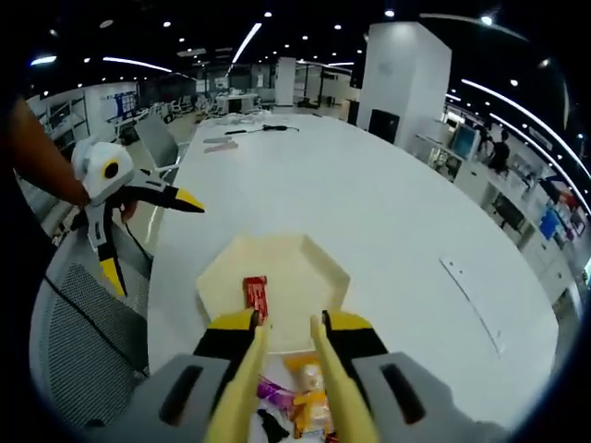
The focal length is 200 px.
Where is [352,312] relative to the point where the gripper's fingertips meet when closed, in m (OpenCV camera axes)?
(0.080, 0.073, 0.135)

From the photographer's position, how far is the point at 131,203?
0.226 metres

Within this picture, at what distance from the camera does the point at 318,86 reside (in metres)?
5.071

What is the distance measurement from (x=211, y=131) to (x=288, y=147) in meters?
0.550

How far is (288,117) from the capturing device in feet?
4.534

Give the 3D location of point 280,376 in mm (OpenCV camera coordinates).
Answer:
(-14, 185, 189)

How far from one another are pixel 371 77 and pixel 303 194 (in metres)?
3.185

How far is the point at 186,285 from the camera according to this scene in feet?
0.905

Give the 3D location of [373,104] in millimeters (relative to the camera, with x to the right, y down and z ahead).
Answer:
(1307, -1946, 2448)

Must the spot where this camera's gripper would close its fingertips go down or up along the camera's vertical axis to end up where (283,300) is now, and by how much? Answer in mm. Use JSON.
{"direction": "down", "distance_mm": 52}

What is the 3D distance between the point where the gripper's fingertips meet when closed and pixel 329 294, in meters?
0.165

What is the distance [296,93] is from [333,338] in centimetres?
680.2

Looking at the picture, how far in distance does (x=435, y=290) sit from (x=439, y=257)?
10.2 centimetres

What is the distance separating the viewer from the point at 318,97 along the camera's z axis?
5218 millimetres

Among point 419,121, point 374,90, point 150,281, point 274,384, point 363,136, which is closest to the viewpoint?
point 274,384

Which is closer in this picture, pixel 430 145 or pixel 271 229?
pixel 271 229

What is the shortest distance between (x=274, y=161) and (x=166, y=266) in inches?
19.25

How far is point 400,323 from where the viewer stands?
245 mm

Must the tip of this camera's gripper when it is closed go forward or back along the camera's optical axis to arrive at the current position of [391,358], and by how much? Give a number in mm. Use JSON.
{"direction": "back", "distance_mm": 73}

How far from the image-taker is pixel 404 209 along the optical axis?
486 millimetres

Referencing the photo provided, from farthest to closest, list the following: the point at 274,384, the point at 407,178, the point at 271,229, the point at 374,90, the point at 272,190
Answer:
the point at 374,90, the point at 407,178, the point at 272,190, the point at 271,229, the point at 274,384

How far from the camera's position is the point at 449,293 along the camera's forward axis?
0.278m

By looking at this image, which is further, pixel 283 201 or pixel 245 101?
pixel 245 101

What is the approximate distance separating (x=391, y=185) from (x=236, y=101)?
5.085m

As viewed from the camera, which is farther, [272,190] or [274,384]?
[272,190]

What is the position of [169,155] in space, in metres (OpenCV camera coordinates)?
(-0.918, -0.539, 1.187)

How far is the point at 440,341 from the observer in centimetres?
20.9
